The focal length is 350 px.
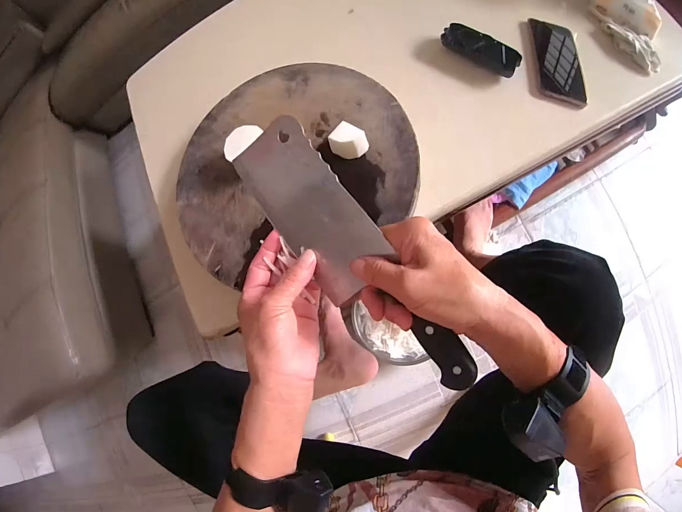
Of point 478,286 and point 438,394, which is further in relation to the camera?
point 438,394

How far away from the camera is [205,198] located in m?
0.42

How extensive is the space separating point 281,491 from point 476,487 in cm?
22.8

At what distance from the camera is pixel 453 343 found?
25.5cm

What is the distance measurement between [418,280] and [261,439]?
0.586ft

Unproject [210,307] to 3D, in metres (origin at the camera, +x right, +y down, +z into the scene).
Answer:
(-0.179, 0.070, 0.453)

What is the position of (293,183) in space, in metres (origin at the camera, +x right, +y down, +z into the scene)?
(-0.040, -0.062, 0.292)

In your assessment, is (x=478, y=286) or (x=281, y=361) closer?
(x=478, y=286)

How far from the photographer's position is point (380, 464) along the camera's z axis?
436mm

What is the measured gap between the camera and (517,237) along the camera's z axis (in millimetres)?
819

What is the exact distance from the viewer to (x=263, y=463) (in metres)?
0.25

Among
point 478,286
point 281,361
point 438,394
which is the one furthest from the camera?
point 438,394

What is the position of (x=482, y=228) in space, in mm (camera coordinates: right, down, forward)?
(293, -60, 675)

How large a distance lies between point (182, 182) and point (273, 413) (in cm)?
33.0

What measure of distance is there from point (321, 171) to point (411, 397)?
69.3 centimetres

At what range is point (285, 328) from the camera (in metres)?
0.27

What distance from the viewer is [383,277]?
24.8 cm

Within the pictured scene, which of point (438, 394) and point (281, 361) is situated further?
point (438, 394)

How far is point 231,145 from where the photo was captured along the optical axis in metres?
0.38

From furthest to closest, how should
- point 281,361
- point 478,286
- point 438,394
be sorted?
point 438,394 > point 281,361 > point 478,286

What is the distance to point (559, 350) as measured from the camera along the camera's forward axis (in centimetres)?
22.3

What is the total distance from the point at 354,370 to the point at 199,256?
14.99 inches

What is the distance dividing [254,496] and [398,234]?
256 mm
